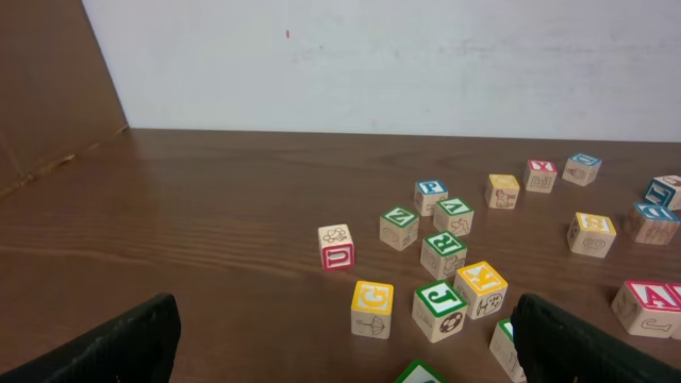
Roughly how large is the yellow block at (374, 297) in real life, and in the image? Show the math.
True span ≈ 2.8 cm
Edge pixels: (355, 295), (392, 300)
Apparent span = √((392 - 355)² + (300 - 295)²) = 37 px
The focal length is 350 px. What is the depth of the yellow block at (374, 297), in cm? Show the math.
Distance = focal length · true span / apparent span = 350 · 2.8 / 37 = 26.5 cm
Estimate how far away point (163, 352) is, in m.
0.089
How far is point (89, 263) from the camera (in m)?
0.352
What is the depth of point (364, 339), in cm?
26.9
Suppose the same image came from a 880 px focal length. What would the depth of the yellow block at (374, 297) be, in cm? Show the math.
Distance = focal length · true span / apparent span = 880 · 2.8 / 37 = 66.6 cm
